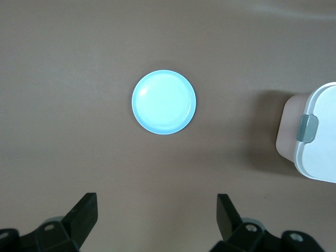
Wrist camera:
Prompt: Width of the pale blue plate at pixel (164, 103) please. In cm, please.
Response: approximately 18.8 centimeters

